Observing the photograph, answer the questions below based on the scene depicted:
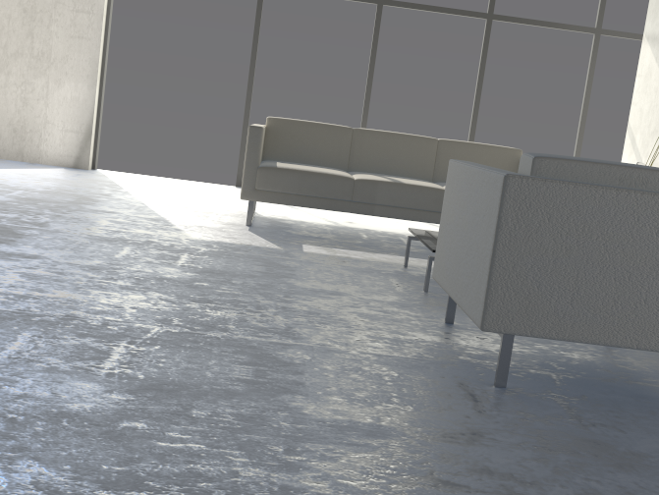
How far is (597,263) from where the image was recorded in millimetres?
2396

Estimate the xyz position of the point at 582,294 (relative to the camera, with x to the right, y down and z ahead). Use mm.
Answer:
(695, 128, 2407)

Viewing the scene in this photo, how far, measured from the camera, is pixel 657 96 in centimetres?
624

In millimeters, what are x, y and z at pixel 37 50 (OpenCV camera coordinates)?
(-2443, -1649, 7218)

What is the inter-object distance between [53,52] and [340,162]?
9.92 feet

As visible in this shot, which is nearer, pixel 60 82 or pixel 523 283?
pixel 523 283

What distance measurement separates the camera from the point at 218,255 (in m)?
3.99

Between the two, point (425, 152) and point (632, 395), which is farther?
point (425, 152)

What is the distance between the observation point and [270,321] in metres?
2.86

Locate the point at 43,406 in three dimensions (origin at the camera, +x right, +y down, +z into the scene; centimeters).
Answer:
(-61, 34, 184)

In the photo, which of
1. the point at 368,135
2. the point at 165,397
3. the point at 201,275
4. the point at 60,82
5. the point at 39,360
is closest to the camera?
the point at 165,397

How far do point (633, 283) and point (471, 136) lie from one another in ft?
17.7

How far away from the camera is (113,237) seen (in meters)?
4.11

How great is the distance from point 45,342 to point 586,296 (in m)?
1.47

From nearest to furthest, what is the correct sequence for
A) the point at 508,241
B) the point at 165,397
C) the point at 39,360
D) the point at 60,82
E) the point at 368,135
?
1. the point at 165,397
2. the point at 39,360
3. the point at 508,241
4. the point at 368,135
5. the point at 60,82

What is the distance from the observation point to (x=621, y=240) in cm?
239

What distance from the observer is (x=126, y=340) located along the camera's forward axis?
2.42 metres

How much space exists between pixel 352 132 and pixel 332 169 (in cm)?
42

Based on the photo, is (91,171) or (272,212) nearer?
(272,212)

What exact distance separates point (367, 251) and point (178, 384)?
2721 mm

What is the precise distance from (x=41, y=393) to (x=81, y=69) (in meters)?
5.83

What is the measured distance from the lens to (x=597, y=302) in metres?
2.41

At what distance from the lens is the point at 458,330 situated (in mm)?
3103
